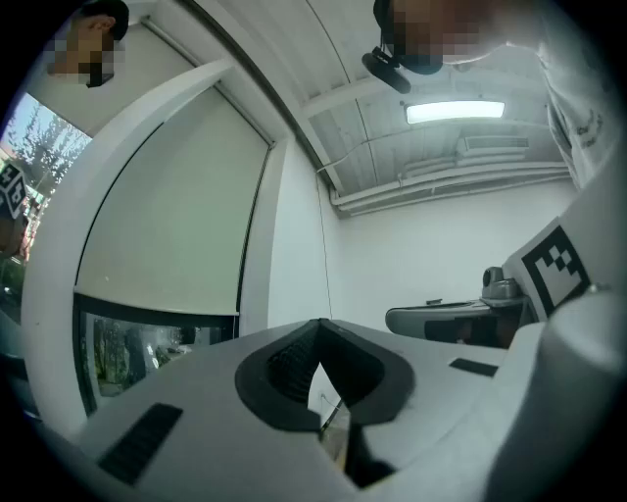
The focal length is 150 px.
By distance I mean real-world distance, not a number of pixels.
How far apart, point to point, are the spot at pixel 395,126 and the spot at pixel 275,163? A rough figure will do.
4 feet.
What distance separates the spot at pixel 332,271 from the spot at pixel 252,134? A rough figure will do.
5 feet.
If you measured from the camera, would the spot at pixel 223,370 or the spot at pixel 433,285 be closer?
The spot at pixel 223,370.
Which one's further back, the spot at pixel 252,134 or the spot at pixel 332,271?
The spot at pixel 332,271.
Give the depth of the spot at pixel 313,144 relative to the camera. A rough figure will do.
4 feet.
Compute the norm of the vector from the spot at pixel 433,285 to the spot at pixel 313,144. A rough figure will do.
7 feet.
